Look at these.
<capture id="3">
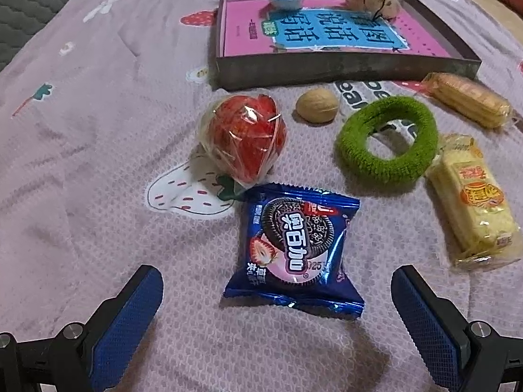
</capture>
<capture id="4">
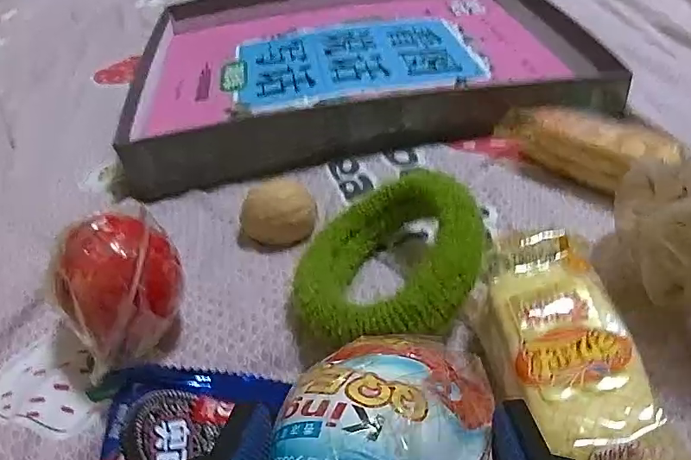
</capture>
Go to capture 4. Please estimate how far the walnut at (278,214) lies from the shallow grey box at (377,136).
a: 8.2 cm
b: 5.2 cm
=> a
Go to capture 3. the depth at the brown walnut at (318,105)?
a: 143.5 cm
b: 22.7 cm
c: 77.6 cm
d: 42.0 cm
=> b
